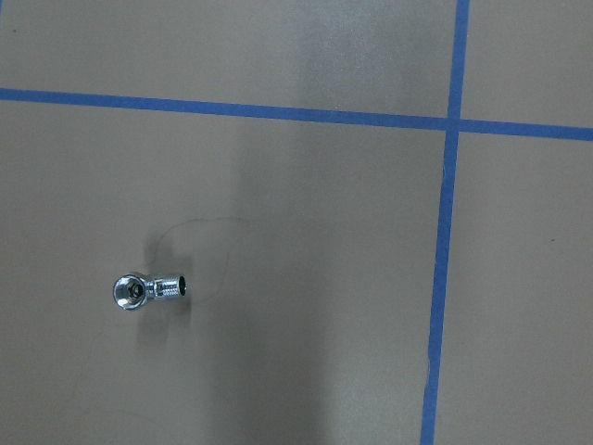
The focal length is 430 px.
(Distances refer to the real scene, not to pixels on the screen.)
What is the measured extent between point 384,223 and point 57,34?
0.327 meters

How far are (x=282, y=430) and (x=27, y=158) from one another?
31.5 centimetres

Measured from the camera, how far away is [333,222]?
34.8 centimetres

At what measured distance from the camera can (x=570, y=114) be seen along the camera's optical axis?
13.31 inches

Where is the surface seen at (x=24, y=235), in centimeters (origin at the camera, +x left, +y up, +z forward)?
(23.3, -1.2, 36.5)

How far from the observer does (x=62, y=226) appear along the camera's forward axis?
36.4cm

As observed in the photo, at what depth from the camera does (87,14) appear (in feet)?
1.223

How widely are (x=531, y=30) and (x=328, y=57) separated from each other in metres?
0.165

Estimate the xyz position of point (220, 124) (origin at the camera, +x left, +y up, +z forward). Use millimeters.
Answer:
(64, 81, 359)

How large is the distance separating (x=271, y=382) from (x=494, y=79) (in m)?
0.303

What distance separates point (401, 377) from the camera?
336mm

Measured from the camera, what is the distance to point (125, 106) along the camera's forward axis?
0.365 meters

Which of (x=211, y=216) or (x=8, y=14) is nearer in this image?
(x=211, y=216)

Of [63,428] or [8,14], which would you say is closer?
[63,428]

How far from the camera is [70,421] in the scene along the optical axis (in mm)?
353

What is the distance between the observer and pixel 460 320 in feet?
1.102

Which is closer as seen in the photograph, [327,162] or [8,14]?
[327,162]

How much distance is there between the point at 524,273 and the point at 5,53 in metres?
0.478

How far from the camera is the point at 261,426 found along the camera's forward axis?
34.2cm

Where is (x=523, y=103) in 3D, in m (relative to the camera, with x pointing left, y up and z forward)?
(-0.182, 0.094, 0.341)
